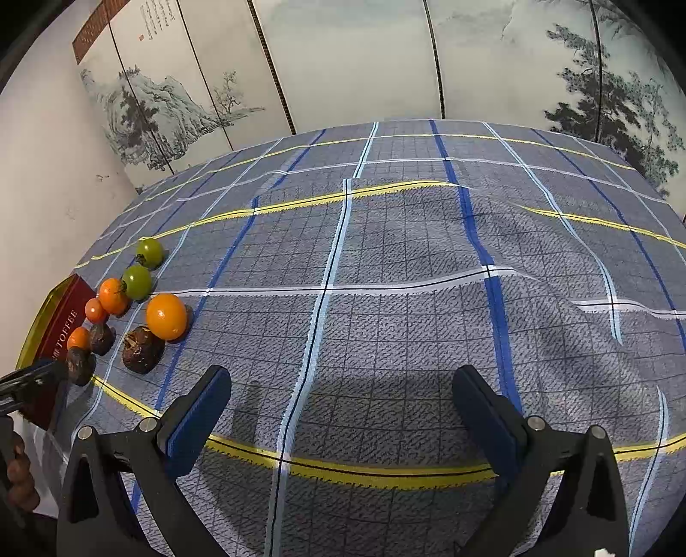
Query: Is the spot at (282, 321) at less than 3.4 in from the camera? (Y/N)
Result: N
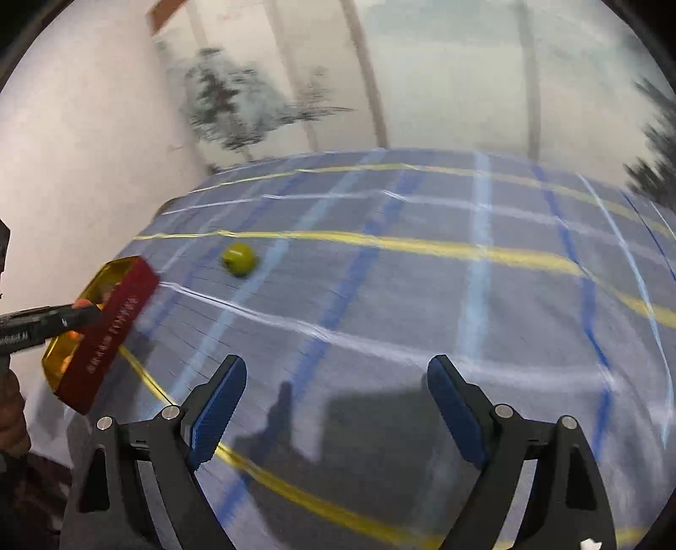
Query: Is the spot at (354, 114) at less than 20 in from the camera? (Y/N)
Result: N
